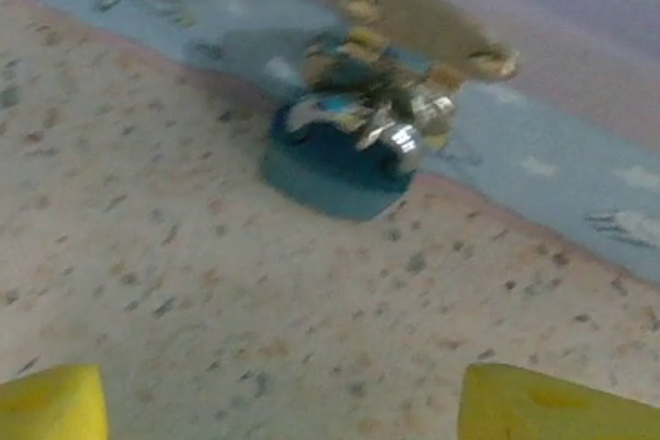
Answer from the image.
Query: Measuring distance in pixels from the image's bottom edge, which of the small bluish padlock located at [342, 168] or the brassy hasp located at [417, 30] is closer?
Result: the small bluish padlock
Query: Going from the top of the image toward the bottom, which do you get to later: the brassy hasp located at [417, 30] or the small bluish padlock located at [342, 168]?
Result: the small bluish padlock
